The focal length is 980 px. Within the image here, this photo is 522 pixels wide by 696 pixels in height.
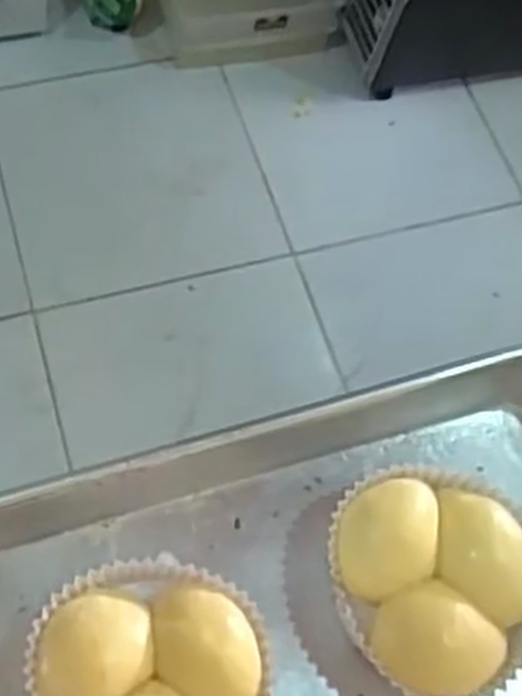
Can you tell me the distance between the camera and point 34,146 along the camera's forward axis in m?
1.515

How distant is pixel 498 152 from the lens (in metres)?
1.510

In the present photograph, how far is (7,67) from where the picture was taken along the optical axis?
1501mm

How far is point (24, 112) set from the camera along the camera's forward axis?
1.509m

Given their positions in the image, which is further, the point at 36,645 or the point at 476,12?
the point at 476,12

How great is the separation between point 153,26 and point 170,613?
1.261 metres

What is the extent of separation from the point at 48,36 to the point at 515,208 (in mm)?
777

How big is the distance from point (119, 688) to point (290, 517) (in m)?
0.115

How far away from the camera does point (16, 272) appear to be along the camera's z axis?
4.800 ft

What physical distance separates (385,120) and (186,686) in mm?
1244

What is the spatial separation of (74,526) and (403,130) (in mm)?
1190

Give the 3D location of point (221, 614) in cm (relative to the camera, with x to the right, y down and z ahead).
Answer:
(-1.8, 11.4, 44.3)

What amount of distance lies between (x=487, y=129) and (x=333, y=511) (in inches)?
45.30

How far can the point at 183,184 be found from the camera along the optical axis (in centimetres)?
152.5

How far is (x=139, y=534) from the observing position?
487 mm

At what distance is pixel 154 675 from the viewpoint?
431mm

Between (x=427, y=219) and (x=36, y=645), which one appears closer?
(x=36, y=645)

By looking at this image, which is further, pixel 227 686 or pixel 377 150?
pixel 377 150

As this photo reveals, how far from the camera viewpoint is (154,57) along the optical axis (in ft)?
5.069

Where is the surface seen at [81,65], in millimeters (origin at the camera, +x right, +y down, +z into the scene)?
(-289, -456, 1524)

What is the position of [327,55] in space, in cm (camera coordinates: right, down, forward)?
(10.7, -46.3, 152.7)

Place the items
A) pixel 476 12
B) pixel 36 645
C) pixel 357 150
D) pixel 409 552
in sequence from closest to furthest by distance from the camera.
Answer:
pixel 36 645
pixel 409 552
pixel 476 12
pixel 357 150

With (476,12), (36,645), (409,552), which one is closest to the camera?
(36,645)
